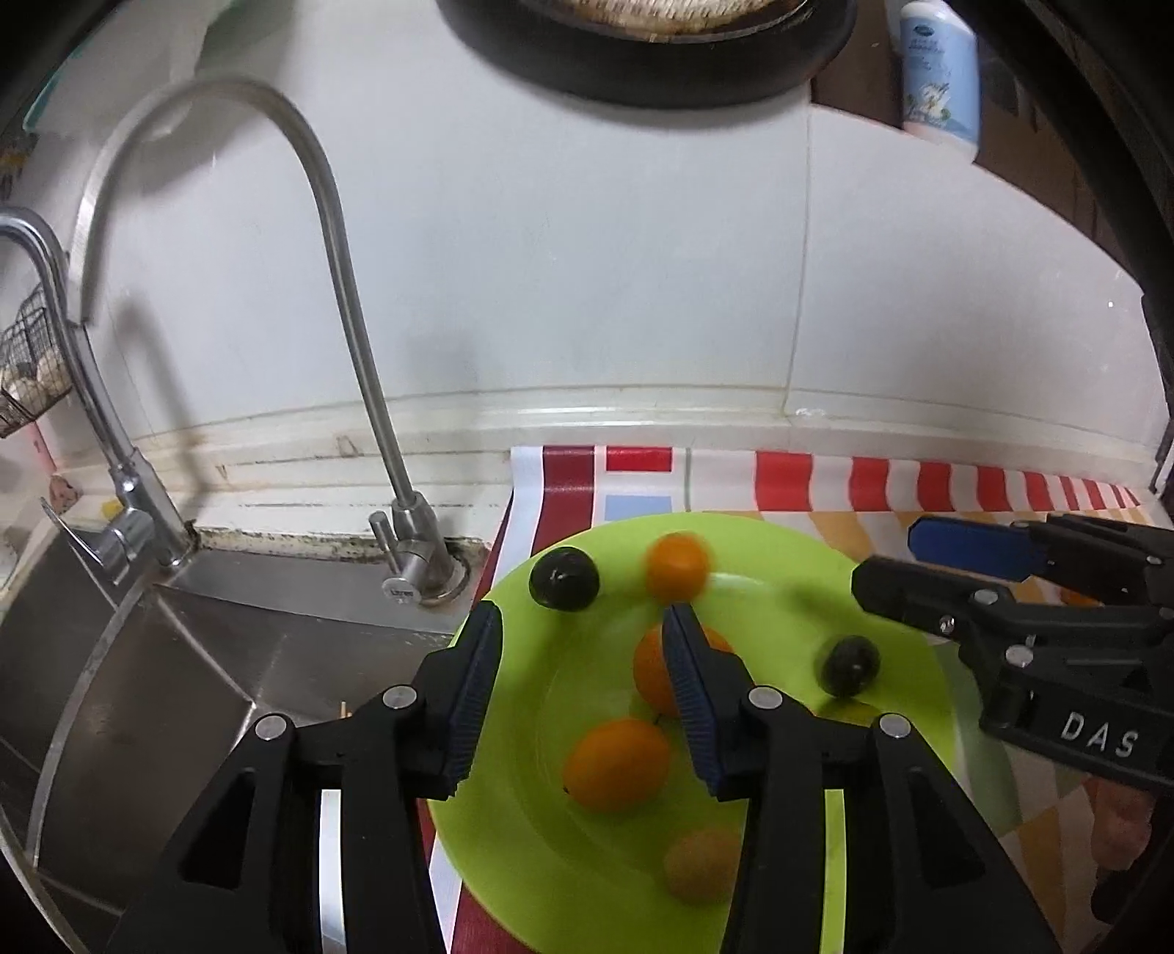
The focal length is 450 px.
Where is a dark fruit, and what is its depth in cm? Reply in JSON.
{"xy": [564, 577], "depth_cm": 18.9}
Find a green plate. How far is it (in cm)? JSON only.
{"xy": [569, 879], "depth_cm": 10.9}
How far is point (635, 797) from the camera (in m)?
0.126
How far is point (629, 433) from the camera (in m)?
0.278
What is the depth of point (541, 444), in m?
0.286
